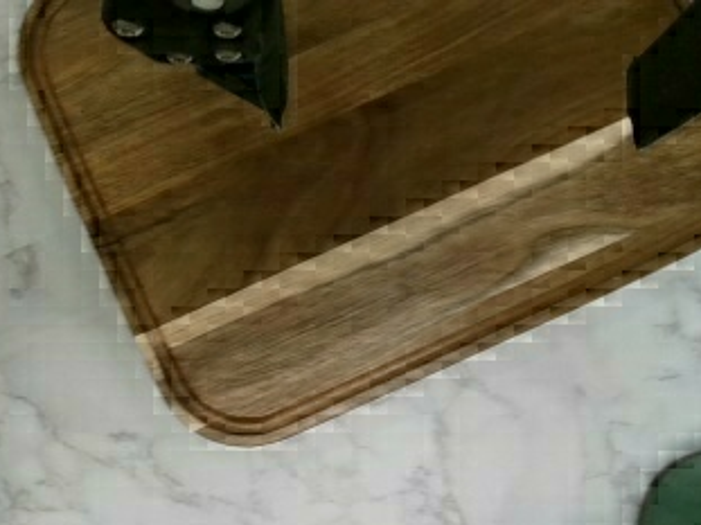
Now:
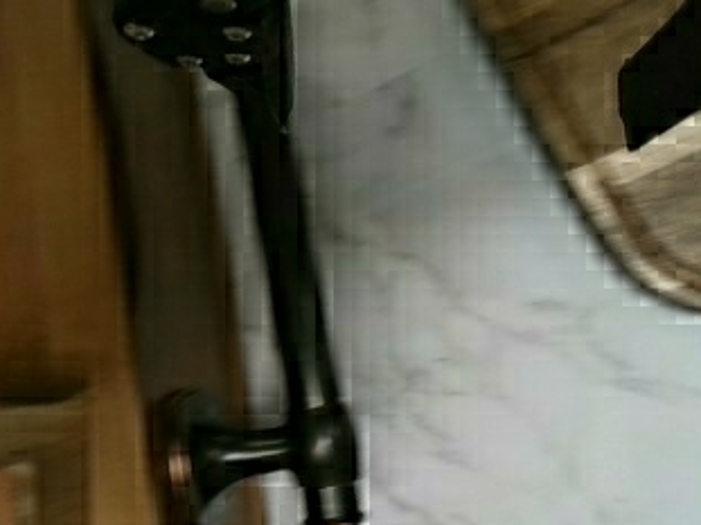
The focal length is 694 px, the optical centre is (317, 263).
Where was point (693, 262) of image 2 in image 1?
[216, 407]
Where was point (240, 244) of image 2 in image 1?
out of view
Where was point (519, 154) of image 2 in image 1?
[110, 317]
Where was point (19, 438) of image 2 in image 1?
out of view
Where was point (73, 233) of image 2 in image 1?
out of view
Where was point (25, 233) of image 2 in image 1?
out of view
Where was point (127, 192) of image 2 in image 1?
out of view
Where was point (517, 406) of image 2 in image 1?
[95, 518]
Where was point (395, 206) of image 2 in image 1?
[12, 354]
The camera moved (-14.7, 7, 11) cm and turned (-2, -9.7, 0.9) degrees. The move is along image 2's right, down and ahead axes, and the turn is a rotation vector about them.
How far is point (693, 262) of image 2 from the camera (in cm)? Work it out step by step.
Match in image 1: (216, 407)
Lens distortion: small
With the camera's turn undone = (216, 407) rotated by (2, 9.7, -0.9) degrees = (337, 381)
Shift in x = 337 − 693 = -356 px
Pixels from centre = 337 − 317 = 20 px
Depth = (focal length × move right − pixels from centre × move ahead) ÷ shift = (694 × (-14.7) − 20 × 11) ÷ (-356) = (-10201.8 − 220) ÷ (-356) = -10421.8 ÷ (-356) = 29.3 cm
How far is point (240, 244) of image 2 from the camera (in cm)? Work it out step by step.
Match in image 1: out of view, so can't triangulate
Estimated depth ≈ 35.1 cm
